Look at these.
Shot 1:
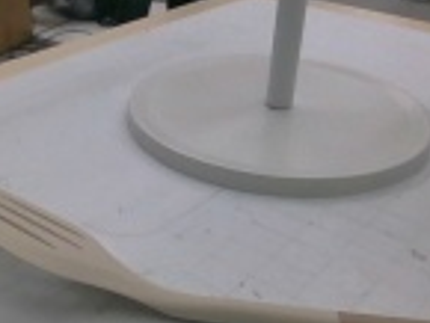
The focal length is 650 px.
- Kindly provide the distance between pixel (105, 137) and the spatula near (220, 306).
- 18.3 cm
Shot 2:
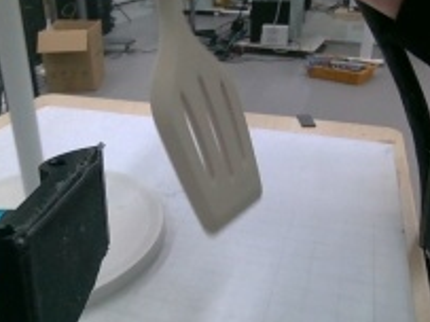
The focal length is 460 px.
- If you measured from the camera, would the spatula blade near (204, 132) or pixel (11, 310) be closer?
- pixel (11, 310)
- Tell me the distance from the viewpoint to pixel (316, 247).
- 38.4 cm
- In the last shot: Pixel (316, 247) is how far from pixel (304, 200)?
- 7.4 cm
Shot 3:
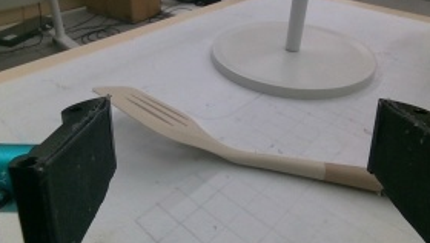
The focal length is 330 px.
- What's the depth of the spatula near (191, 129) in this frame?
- 27.8 cm
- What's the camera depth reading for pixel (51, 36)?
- 200.9 cm
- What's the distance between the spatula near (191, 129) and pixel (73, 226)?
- 20.5 cm
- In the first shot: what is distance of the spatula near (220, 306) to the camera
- 28.0 cm
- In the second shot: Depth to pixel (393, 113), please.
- 247.3 cm
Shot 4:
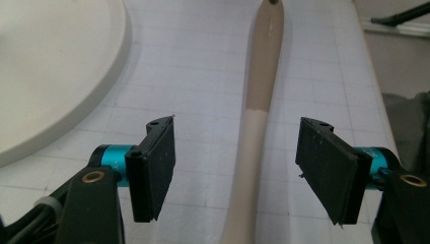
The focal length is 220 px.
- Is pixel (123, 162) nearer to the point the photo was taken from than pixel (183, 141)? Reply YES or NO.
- YES
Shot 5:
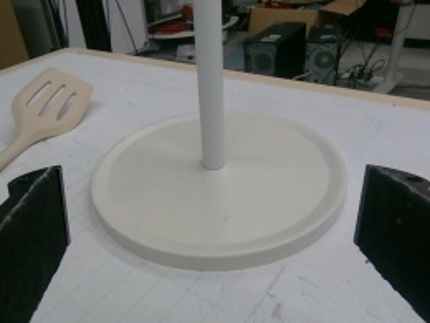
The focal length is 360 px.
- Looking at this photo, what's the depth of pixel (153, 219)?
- 25.0 cm
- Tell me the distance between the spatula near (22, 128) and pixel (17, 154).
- 3.4 cm
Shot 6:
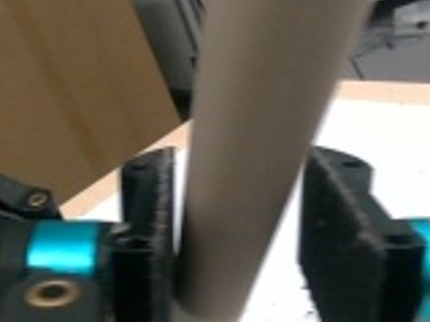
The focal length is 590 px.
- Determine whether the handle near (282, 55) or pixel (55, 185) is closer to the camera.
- the handle near (282, 55)
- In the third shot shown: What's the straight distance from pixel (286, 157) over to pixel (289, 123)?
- 5.9 cm
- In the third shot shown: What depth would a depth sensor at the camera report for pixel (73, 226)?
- 7.3 cm
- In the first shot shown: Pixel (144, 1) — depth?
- 255.0 cm
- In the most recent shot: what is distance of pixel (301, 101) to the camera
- 7.7 cm
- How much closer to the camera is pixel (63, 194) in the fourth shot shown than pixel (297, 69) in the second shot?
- 319.2 cm
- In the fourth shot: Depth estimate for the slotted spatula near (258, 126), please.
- 15.1 cm
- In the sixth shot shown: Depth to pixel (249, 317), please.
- 36.8 cm
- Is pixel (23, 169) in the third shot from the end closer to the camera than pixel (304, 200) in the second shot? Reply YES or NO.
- YES
